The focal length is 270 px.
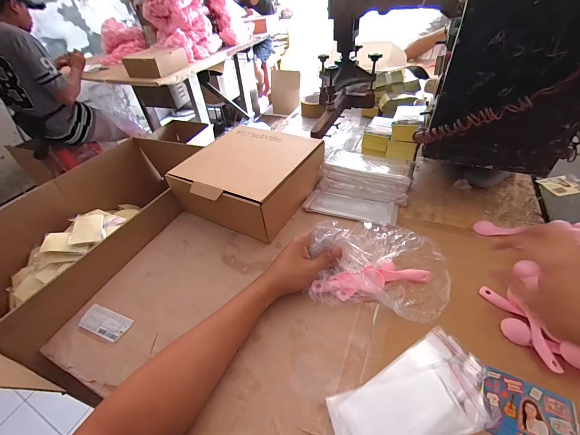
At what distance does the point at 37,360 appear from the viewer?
0.43m

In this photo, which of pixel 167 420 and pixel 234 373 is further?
pixel 234 373

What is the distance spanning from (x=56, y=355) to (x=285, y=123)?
873mm

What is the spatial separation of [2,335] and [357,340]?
20.02 inches

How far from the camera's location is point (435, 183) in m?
0.65

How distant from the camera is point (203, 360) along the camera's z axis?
33.8 centimetres

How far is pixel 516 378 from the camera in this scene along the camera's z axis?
33.5cm

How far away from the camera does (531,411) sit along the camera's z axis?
31.0 centimetres

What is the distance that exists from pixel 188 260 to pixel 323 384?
330 millimetres

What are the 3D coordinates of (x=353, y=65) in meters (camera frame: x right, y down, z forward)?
(0.176, -0.420, 0.747)

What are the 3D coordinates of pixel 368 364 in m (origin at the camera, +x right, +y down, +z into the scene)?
(0.105, 0.198, 0.362)

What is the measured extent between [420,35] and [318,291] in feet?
5.17

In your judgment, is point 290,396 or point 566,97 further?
point 566,97

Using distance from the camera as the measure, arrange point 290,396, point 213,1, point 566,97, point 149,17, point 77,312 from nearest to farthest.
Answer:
point 290,396, point 566,97, point 77,312, point 149,17, point 213,1

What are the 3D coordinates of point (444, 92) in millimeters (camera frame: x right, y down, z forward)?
(254, -206, 444)

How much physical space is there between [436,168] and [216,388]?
67.8cm

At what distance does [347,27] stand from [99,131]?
77.88 inches

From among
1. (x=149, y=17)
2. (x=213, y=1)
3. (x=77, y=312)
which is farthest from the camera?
(x=213, y=1)

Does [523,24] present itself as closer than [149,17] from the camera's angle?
Yes

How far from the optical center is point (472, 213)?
0.56 meters

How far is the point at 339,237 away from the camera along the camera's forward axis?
1.442 ft

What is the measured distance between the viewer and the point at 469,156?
48.8 cm

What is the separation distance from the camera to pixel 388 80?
0.91m
